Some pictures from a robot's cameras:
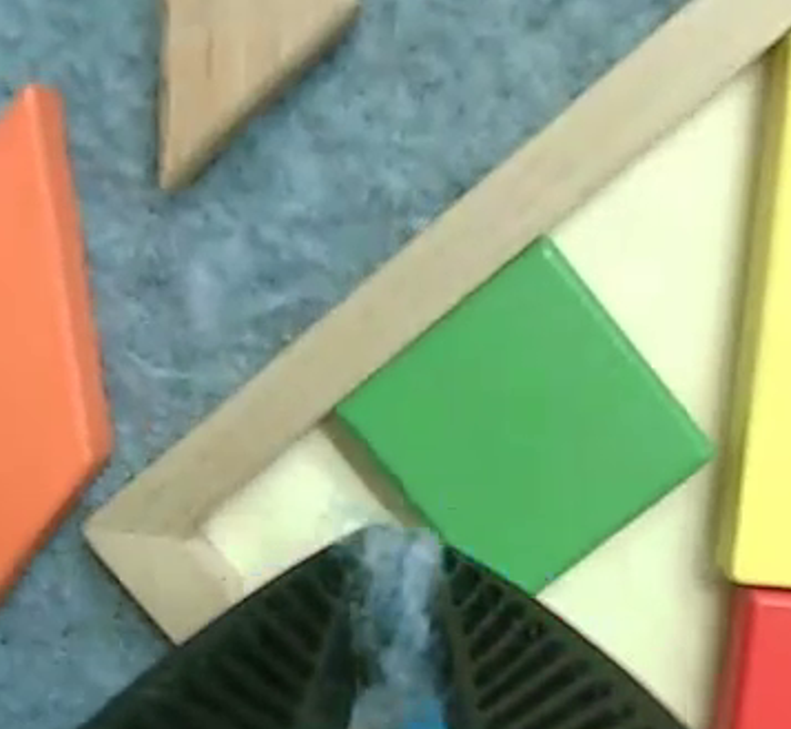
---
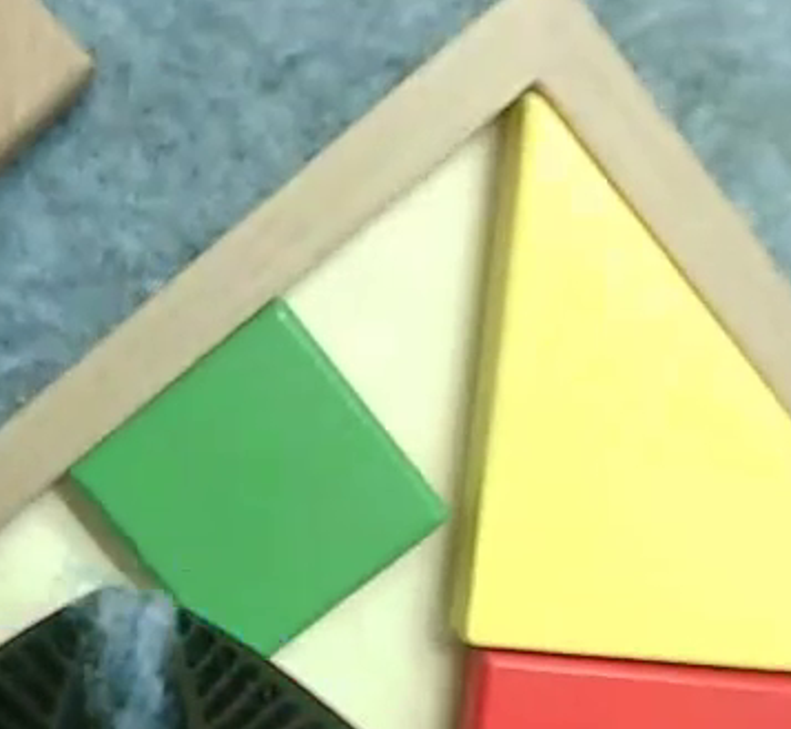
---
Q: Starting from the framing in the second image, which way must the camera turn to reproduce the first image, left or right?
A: left
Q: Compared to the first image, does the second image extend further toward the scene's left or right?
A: right
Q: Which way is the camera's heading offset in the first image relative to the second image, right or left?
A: left
